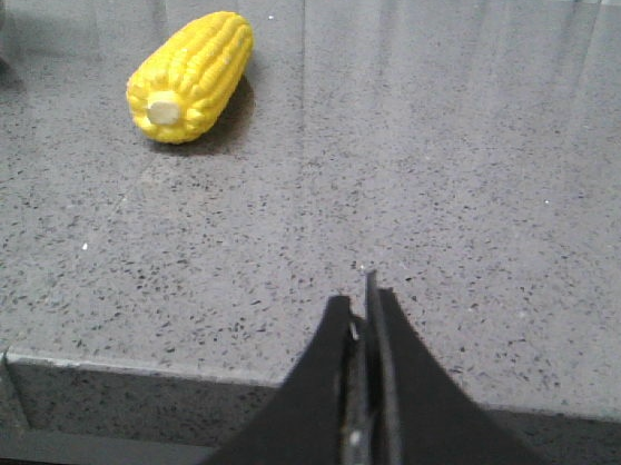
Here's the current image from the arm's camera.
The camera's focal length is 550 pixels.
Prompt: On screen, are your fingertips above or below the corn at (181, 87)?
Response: below

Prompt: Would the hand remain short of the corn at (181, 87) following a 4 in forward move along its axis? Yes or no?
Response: yes

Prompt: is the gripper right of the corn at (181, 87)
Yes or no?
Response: yes

